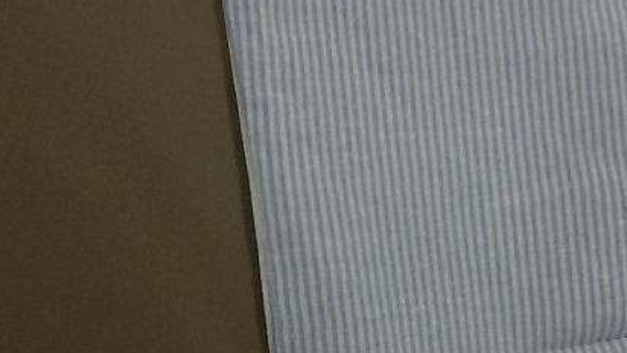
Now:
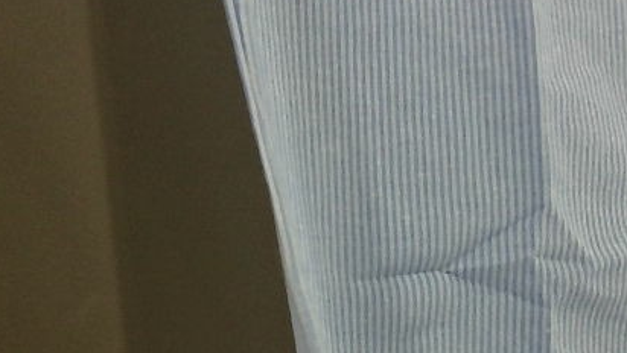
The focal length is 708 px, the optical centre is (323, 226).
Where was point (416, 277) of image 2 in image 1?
[617, 343]
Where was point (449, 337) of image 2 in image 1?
out of view
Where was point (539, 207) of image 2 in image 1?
out of view
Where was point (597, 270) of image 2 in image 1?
out of view
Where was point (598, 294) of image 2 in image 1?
out of view
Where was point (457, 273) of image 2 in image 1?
out of view
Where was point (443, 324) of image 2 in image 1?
out of view
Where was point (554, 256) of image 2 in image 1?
out of view
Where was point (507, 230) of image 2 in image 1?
out of view
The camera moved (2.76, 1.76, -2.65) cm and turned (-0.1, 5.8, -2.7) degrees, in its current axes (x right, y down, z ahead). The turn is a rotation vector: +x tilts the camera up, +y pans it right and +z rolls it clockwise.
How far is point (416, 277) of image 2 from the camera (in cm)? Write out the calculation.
Same point in image 1: (617, 343)
Lens distortion: small
With the camera's turn undone = (617, 343) rotated by (0.1, -5.8, 2.7) degrees = (531, 349)
Disparity in x = 531 - 416 = 115 px
Pixels from centre = 531 - 323 = 208 px
Depth = (focal length · move right - pixels from centre · move ahead) / disparity = (708 · 2.76 - 208 · (-2.65)) / 115 = (1954.08 - (-551.2)) / 115 = 2505.28 / 115 = 21.8 cm
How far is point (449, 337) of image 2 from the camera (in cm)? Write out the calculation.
Same point in image 1: out of view, so can't triangulate
Depth by eye ≈ 21.8 cm
